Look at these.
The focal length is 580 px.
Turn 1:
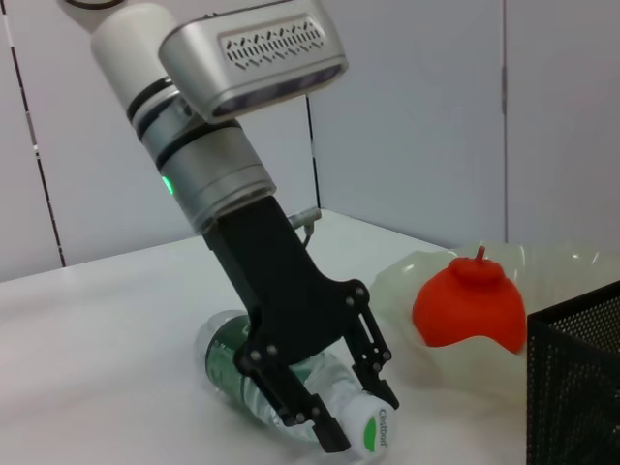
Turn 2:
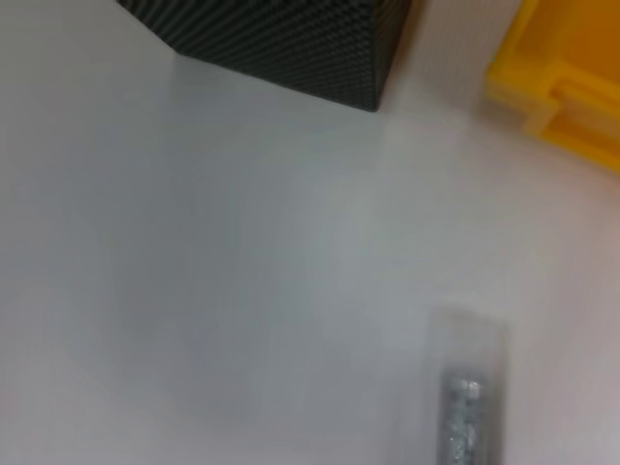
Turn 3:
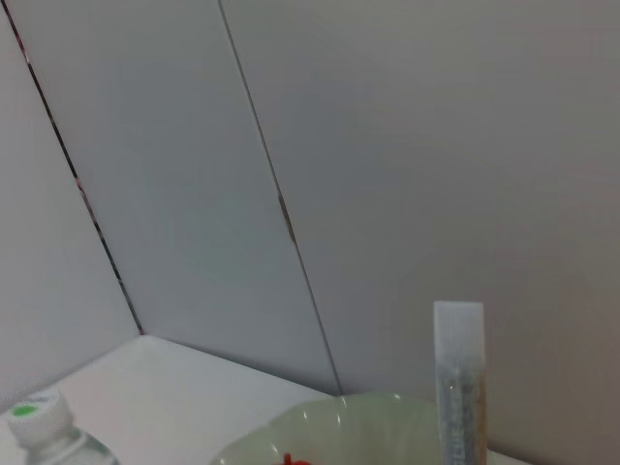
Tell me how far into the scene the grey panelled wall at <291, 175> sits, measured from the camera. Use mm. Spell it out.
Five hundred one millimetres.
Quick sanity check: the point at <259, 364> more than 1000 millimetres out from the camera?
No.
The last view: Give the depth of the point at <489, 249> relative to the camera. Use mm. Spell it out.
Three hundred eighty-eight millimetres.
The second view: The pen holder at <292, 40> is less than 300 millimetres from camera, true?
Yes.
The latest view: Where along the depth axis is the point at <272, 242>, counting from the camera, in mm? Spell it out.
Five hundred sixty millimetres.
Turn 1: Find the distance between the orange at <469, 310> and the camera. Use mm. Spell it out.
Four hundred thirty-seven millimetres.
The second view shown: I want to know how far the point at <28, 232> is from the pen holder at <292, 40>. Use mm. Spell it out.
One hundred twenty-six millimetres.
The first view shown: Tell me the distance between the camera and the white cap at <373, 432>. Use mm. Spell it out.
Three hundred fifteen millimetres.
